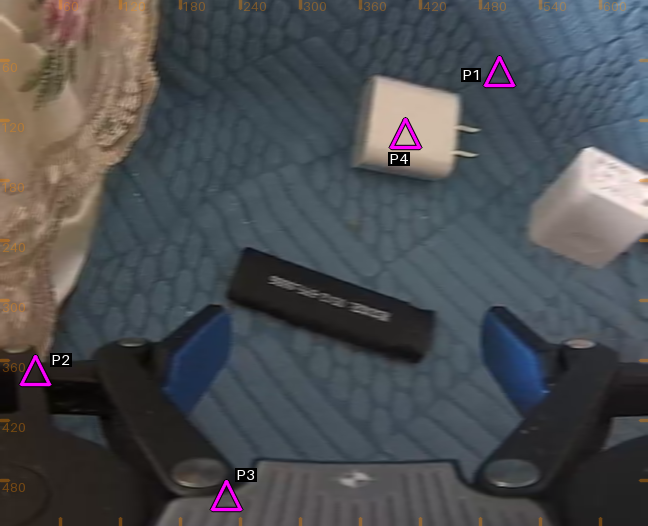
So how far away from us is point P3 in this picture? About 61 millimeters.
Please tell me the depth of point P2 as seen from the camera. Point P2 sits about 84 millimeters away.
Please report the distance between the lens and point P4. I'd say 202 millimeters.
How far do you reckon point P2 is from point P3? Somewhere around 47 millimeters.
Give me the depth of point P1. The depth is 195 millimeters.
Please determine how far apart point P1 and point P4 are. I'd say 46 millimeters.
